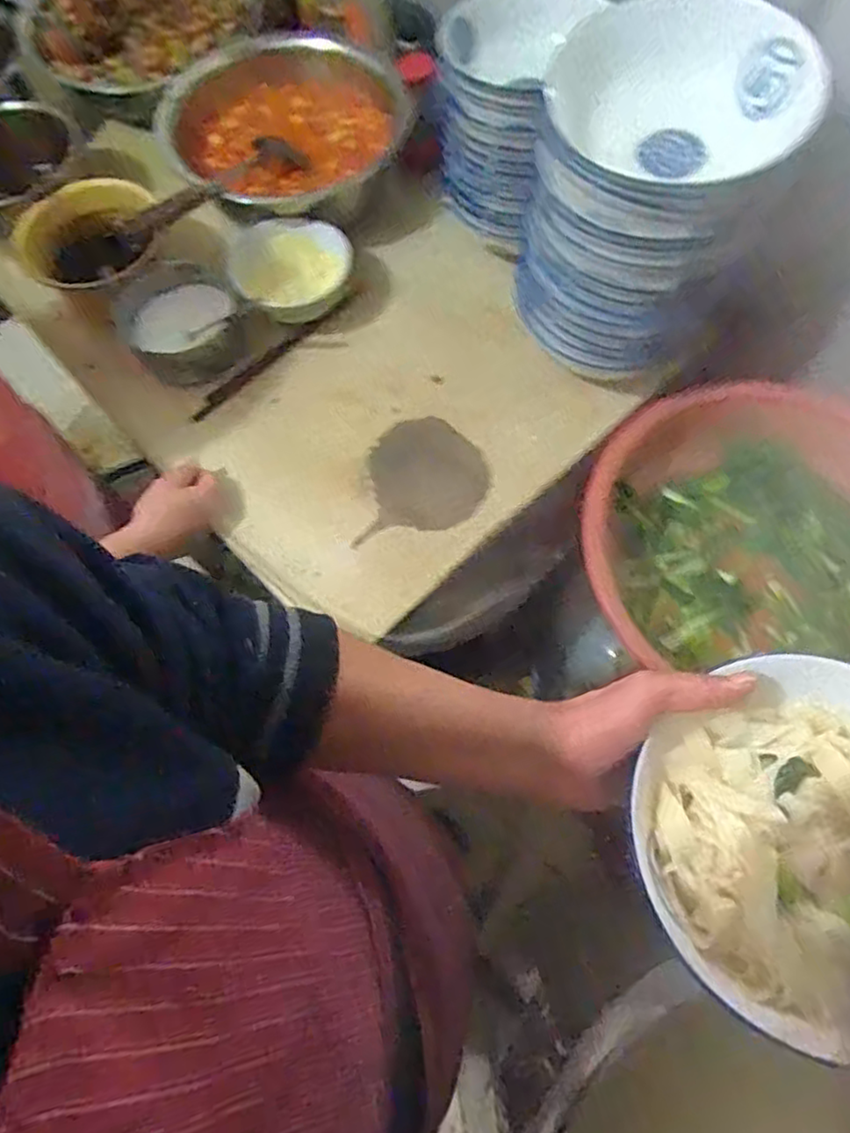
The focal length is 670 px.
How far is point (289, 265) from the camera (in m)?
0.779
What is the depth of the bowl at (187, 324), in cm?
79.7
